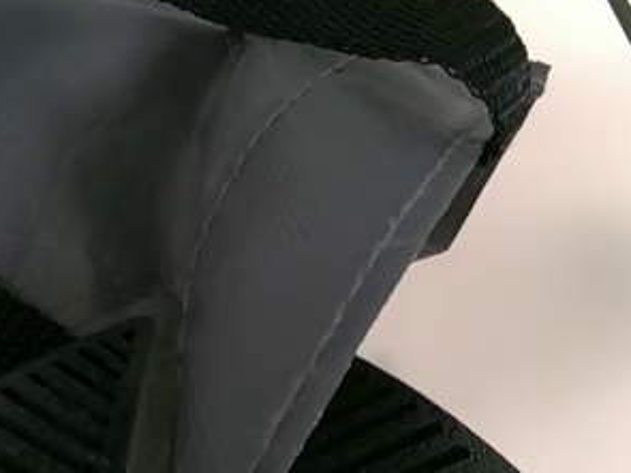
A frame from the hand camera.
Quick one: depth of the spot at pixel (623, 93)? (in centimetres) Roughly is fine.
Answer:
53 centimetres
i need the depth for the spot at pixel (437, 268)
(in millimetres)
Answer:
415 millimetres
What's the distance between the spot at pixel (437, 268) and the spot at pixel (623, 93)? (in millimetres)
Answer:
198 millimetres
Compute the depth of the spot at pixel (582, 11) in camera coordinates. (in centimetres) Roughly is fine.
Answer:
54 centimetres
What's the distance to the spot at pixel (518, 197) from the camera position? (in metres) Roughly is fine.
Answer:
0.46 metres
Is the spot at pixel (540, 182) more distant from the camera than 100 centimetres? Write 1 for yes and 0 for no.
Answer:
0
